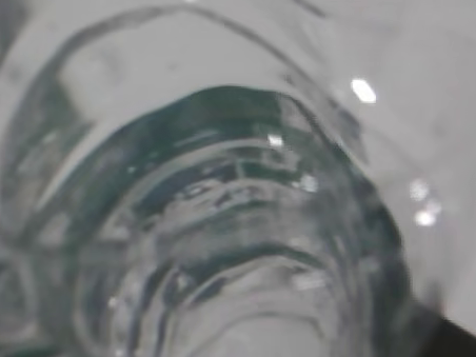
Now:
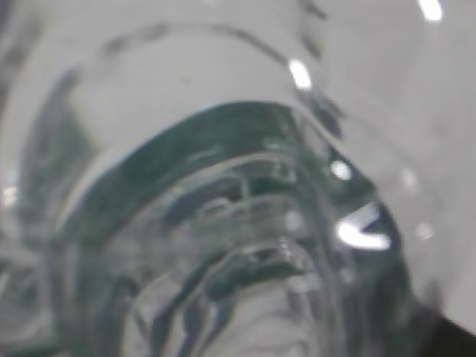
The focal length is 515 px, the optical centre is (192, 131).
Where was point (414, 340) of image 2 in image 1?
on the gripper
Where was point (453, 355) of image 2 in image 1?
on the gripper
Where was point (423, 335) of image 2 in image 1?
on the gripper
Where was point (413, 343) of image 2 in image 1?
on the gripper
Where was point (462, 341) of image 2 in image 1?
on the gripper
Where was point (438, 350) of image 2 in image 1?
on the gripper
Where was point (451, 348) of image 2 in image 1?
on the gripper
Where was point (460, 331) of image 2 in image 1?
on the gripper
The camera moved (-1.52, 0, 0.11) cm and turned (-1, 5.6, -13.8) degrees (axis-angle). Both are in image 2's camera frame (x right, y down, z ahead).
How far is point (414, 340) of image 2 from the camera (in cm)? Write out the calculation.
In image 1: it moves with the camera, so can't triangulate
Depth by eye ~ 7.3 cm
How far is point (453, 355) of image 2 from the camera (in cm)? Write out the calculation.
In image 1: it moves with the camera, so can't triangulate
Depth by eye ~ 6.6 cm
